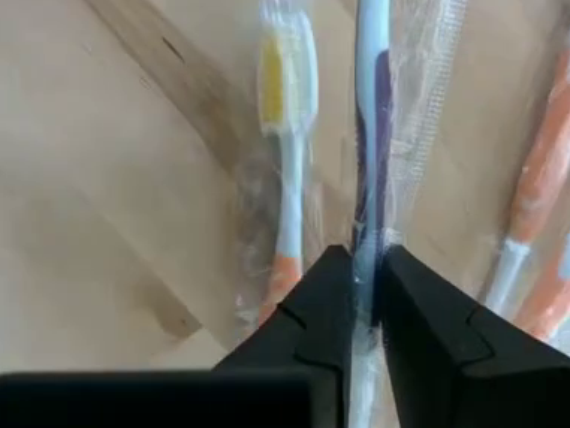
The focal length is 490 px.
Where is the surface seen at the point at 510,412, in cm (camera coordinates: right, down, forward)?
(2.2, 1.9, 4.6)

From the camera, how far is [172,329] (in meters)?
0.146

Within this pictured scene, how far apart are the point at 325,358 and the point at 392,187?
0.281 feet

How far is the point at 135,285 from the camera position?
0.468ft

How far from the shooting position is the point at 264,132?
0.135m

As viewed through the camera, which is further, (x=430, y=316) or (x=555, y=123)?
(x=555, y=123)

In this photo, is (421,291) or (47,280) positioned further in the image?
(47,280)

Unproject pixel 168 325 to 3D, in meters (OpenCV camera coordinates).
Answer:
(-0.033, 0.032, 0.145)

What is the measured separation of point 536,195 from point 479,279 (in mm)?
31

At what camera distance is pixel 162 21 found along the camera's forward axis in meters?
0.131

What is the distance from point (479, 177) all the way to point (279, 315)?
0.094m

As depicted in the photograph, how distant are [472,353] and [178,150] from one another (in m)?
0.099

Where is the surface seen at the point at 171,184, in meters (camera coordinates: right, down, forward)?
(-0.031, -0.008, 0.138)

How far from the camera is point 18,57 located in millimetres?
130

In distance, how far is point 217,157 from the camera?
0.452 feet

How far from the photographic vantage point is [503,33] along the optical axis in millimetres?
135

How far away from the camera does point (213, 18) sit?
0.131 metres

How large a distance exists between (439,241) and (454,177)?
2.0 centimetres

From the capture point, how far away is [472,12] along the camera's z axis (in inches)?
5.27

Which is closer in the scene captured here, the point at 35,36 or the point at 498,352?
the point at 498,352

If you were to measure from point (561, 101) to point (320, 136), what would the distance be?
7.2 centimetres
